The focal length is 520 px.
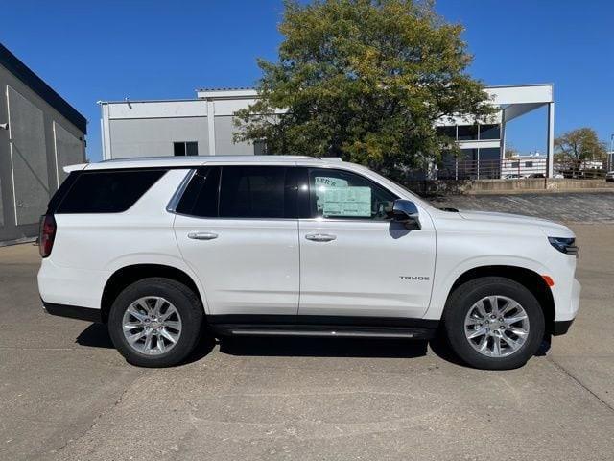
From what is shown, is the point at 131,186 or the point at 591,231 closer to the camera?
the point at 131,186

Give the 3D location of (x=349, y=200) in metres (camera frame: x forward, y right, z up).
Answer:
(4.68, 0.38, 0.27)

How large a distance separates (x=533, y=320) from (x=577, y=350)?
1110mm

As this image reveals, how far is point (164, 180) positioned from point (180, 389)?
6.14 ft

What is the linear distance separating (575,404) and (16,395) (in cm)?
438

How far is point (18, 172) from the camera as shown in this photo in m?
15.6

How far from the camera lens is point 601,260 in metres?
11.1

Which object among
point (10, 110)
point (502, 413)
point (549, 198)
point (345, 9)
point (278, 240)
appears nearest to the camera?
point (502, 413)

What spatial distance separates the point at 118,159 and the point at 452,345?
3.61m

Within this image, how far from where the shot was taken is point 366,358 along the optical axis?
16.5 feet

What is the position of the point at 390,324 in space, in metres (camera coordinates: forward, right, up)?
(4.65, 0.75, -0.83)

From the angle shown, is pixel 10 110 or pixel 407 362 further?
pixel 10 110

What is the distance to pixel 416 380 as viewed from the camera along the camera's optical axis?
4.47 m

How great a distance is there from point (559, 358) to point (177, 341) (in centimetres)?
363

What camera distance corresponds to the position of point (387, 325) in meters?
4.65

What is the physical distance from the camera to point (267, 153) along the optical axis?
22.9m

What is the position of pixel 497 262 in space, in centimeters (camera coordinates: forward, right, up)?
(452, 164, -28)

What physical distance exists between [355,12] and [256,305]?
17.6 meters

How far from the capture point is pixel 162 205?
15.6 feet

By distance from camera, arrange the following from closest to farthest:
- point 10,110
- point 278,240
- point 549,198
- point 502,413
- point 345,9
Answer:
point 502,413 < point 278,240 < point 10,110 < point 345,9 < point 549,198

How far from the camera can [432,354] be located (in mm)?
5121

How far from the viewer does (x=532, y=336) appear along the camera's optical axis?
4609mm

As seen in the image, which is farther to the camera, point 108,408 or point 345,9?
point 345,9
